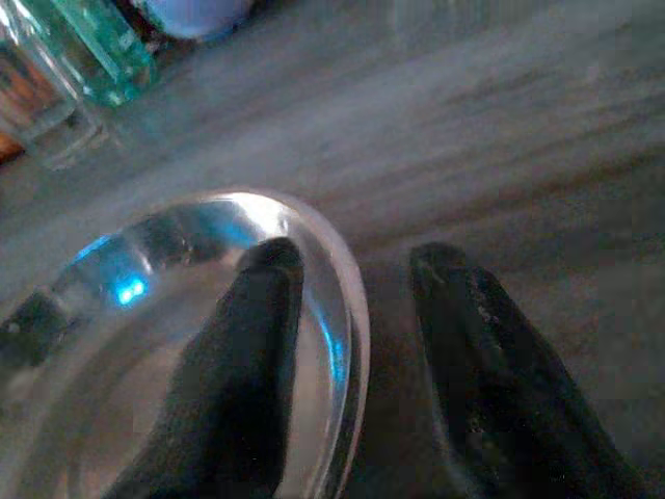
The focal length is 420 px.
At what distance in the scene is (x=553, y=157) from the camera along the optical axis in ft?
0.453

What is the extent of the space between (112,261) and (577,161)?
183mm

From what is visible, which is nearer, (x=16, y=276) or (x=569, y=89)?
(x=569, y=89)

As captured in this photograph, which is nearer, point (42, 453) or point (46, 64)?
point (42, 453)

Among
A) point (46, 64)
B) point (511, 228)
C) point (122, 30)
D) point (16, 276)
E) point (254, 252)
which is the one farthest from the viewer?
point (122, 30)

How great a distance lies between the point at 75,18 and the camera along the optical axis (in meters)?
0.341

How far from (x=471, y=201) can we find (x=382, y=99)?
3.72 inches

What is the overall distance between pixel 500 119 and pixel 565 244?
0.229 ft

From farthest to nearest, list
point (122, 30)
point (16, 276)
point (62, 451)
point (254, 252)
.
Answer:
point (122, 30)
point (16, 276)
point (62, 451)
point (254, 252)

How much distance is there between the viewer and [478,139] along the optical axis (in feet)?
0.525

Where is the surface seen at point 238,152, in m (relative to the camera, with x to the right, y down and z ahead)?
(-0.052, -0.052, 0.233)

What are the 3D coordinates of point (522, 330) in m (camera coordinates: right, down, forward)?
(0.033, 0.015, 0.073)

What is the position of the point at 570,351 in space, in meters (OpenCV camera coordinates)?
(0.053, 0.023, 0.092)

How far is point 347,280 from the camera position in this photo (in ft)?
0.365

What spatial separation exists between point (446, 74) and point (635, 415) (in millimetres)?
168

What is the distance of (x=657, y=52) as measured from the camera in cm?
15.4

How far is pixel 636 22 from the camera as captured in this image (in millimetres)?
171

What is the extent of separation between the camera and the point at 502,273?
0.115 m

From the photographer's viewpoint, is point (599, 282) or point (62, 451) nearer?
point (599, 282)

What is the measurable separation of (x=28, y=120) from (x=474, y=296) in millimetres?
373

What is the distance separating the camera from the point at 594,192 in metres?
0.122

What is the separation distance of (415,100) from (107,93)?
0.303 meters

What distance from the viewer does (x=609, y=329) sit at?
94 millimetres
